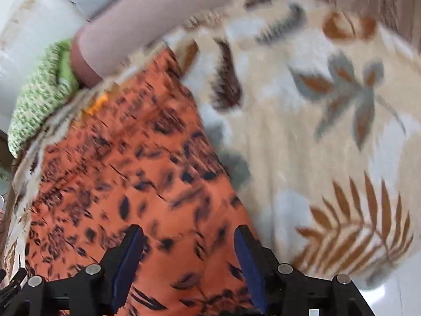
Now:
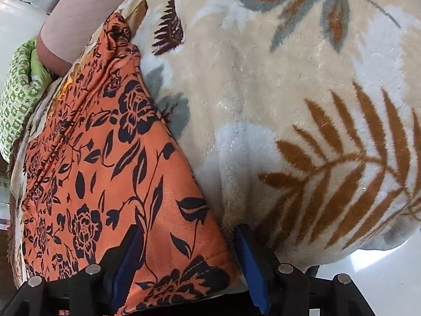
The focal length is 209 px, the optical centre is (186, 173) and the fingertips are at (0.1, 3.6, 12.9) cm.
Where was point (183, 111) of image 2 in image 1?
[242, 171]
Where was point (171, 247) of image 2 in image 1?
[226, 273]
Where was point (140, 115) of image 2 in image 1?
[208, 165]
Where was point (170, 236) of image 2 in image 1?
[228, 265]
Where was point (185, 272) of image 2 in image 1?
[238, 292]
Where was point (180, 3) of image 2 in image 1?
[244, 69]
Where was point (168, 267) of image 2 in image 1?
[220, 289]
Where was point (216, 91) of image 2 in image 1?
[278, 165]
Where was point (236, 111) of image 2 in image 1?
[289, 182]
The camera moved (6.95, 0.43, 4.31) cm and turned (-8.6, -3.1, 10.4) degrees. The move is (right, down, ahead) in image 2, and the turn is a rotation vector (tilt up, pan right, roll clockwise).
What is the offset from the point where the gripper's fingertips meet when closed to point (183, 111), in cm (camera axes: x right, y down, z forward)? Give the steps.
Match in image 1: (242, 171)
Lens distortion: small
With the camera's turn undone = (242, 171) rotated by (8.6, 3.1, -10.4) degrees = (251, 128)
Parallax in x = 251 − 183 = 68 px
Pixels from centre = 251 − 186 = 65 px
Depth = (focal length × move right − pixels from centre × move ahead) / parallax = (209 × 6.95 − 65 × 4.31) / 68 = (1452.55 − 280.15) / 68 = 1172.4 / 68 = 17.2 cm
Right of the camera = (x − centre x) × depth / focal length = (183 − 186) × 17.2 / 209 = -0.2 cm
Down from the camera = (y − centre y) × depth / focal length = (111 − 173) × 17.2 / 209 = -5.1 cm
Offset = (right, down, depth) − fingertips = (-0.2, -5.1, 17.2) − (0.1, 3.6, 12.9) = (-0.3, -8.7, 4.3) cm
Between the fingers? no
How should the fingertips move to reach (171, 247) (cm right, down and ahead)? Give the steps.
Match in image 1: (226, 273)
Lens distortion: too large to triangulate
Depth ≈ 13.0 cm
Right of the camera ≈ -1.0 cm
Down from the camera ≈ 4.9 cm
Offset = (right, down, depth) − fingertips = (-1.0, 4.9, 13.0) − (0.1, 3.6, 12.9) = (-1.1, 1.3, 0.1) cm
Between the fingers? maybe
